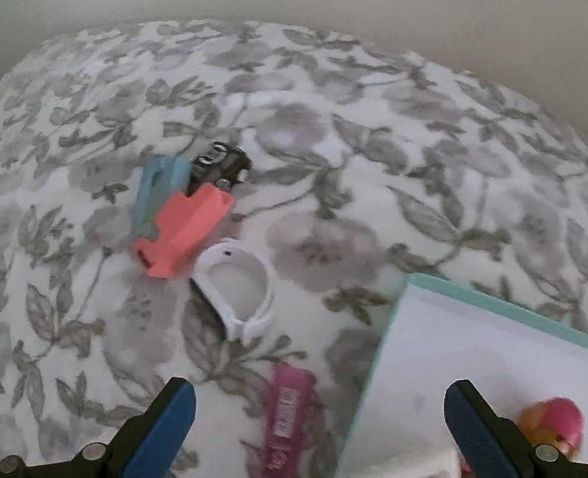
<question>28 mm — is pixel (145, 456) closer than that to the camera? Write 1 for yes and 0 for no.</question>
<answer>0</answer>
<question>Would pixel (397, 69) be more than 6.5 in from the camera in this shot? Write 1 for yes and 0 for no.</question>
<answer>1</answer>
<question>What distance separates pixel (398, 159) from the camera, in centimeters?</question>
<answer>Approx. 24.7 cm.</answer>
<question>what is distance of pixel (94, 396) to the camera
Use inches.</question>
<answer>Approx. 6.9 in.</answer>
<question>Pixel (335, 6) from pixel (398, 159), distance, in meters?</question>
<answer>Approx. 0.270 m.</answer>
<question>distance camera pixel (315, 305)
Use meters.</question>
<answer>Approx. 0.200 m.</answer>
